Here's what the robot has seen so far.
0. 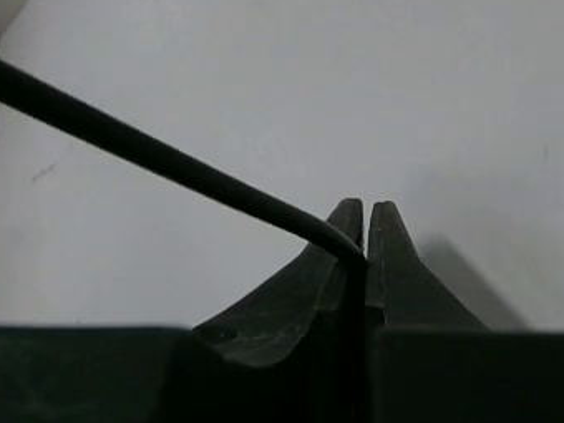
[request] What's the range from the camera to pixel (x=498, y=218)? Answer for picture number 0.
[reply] 138 mm
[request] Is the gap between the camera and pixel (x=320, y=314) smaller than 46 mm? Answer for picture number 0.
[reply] No
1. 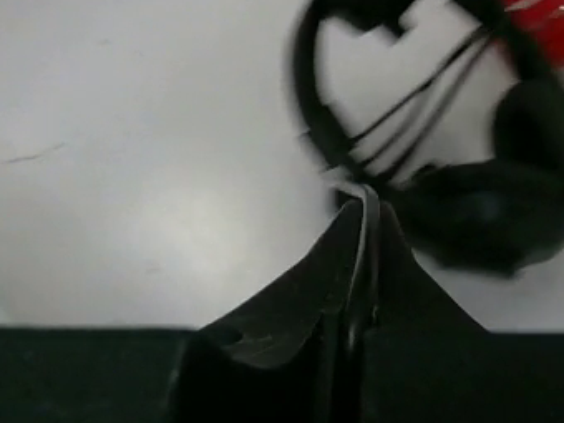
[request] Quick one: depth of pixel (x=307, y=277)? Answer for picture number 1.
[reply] 100 mm
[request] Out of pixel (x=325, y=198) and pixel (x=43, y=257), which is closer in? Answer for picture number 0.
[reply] Pixel (x=325, y=198)
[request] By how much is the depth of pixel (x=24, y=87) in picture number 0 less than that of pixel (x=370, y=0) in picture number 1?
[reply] 202 mm
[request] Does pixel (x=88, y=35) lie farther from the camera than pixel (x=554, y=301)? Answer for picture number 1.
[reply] Yes
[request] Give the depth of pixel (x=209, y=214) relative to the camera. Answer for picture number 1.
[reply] 468 mm
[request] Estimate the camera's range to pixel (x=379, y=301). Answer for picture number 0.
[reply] 89 mm
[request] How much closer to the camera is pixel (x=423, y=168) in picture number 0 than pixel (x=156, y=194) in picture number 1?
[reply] 315 mm
